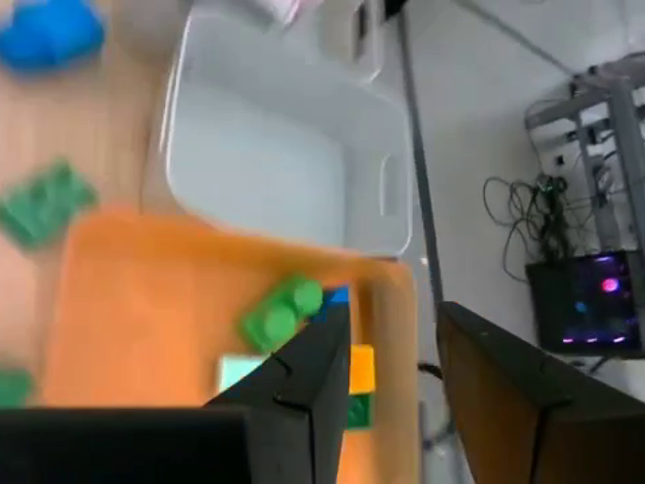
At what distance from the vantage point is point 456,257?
6.223ft

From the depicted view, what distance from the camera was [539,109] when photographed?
271.1 cm

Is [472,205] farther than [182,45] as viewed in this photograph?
Yes

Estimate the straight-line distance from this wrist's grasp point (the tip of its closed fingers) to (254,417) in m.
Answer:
0.076

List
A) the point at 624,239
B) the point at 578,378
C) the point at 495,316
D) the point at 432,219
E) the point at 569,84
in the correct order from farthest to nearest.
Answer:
the point at 569,84 → the point at 624,239 → the point at 495,316 → the point at 432,219 → the point at 578,378

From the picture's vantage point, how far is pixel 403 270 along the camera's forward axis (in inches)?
14.30

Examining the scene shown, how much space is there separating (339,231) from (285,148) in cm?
9.0

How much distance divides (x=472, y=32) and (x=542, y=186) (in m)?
0.971

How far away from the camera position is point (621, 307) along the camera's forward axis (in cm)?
189.3

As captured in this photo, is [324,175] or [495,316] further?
[495,316]

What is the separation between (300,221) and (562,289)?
2.121 metres

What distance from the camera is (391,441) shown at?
13.78 inches

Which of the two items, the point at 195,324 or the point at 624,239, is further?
the point at 624,239

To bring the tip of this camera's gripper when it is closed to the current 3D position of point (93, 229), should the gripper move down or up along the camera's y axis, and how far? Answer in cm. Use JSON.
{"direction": "up", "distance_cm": 2.6}

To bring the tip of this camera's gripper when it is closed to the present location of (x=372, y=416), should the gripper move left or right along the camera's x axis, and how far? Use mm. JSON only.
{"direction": "right", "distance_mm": 26}

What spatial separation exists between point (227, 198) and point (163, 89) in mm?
92

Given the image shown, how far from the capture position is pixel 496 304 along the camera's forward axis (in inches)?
79.82

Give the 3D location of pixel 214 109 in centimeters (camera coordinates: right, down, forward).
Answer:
(-8.6, -10.6, 35.3)

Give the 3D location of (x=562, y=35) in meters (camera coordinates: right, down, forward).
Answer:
(1.835, -1.579, 3.181)

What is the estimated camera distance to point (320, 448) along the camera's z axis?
0.210ft

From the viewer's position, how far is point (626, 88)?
212.3cm

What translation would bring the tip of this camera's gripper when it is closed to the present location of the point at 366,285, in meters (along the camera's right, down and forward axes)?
(0.022, 0.021, 0.283)

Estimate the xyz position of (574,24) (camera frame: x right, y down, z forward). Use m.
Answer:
(2.049, -1.766, 3.373)

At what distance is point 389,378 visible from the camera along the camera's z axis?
36.4cm

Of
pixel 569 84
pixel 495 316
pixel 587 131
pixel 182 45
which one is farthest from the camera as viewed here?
pixel 569 84

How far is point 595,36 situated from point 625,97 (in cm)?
202.3

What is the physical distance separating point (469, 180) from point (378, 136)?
1816 mm
